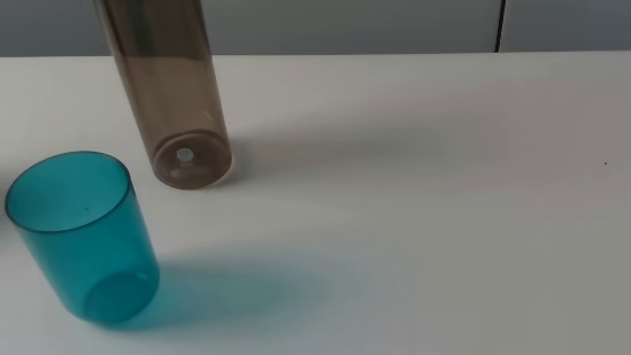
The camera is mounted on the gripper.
(1) Guess how far the teal cup is from the lens. Measure in cm. Spell it out.
Solution: forty-four centimetres
(2) How wide is the teal cup where the fingers would close on it? Measure in cm. Spell it out.
Solution: six centimetres
(3) how long the teal cup in real life
Measure in cm. Spell it out.
Solution: eleven centimetres
